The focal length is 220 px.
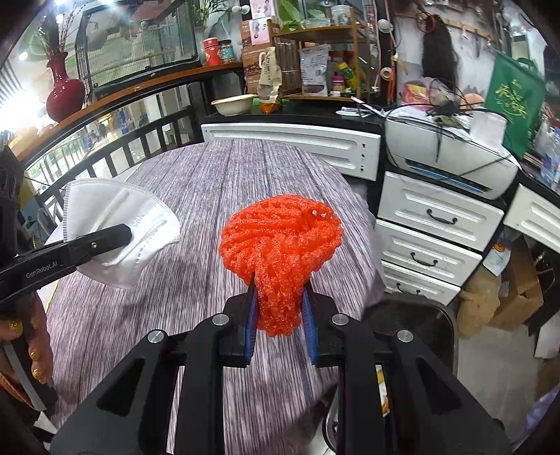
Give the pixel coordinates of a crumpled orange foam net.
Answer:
(280, 242)

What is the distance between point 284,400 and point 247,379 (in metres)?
0.034

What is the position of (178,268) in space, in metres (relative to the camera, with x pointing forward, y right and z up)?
(0.234, -0.123, -0.051)

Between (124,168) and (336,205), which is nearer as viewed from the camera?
(336,205)

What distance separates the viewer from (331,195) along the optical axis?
1.037 ft

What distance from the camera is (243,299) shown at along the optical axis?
9.4 cm

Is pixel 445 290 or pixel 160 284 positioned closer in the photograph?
pixel 160 284

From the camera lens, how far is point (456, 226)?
51.1 cm

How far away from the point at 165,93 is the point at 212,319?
1.642 m

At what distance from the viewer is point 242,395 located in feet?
0.415

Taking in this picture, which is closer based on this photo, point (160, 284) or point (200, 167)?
point (160, 284)

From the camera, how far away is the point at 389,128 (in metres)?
0.464

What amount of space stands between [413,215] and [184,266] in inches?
25.51

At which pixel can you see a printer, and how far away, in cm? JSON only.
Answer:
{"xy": [452, 154], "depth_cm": 38.4}

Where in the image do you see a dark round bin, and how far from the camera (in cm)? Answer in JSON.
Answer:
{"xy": [410, 315], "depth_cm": 34.6}

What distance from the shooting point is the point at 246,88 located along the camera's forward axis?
3.289 feet

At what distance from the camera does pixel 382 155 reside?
0.552 meters

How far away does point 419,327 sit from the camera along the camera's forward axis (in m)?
0.345

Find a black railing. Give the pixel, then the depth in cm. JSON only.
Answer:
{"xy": [110, 164], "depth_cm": 100.8}

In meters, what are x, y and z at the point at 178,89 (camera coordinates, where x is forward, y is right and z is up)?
(1.205, -0.752, 1.005)

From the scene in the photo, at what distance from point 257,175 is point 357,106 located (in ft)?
1.661
